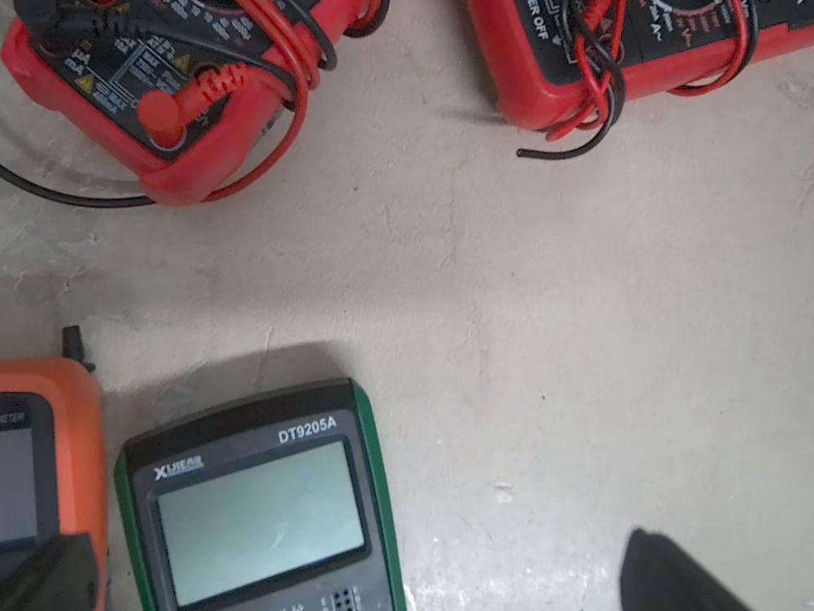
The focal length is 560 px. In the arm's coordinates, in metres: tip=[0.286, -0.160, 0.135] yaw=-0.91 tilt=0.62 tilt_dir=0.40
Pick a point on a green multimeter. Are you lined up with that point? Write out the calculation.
Green multimeter: at (251, 491)
Going straight down, the gripper lands at: (311, 447)
Gap right in the image: about -0.020 m
Gap up in the image: about -0.012 m
Image right, in the arm's axes = (cos(yaw), sin(yaw)) = (cos(-0.91), sin(-0.91)) = (0.614, -0.790)
Image up, in the arm's axes = (-sin(yaw), cos(yaw)) = (0.790, 0.614)
Move = gap right * image right + gap up * image up = -0.020 * (0.614, -0.790) + (-0.012) * (0.790, 0.614) = (-0.022, 0.008) m
New position = tip + move = (0.286, -0.160) + (-0.022, 0.008) = (0.264, -0.152) m
Distance to move = sqrt((-0.022)^2 + 0.008^2) = 0.023 m
Lined up (within 0.02 m)? 0.023 >= 0.02, so no
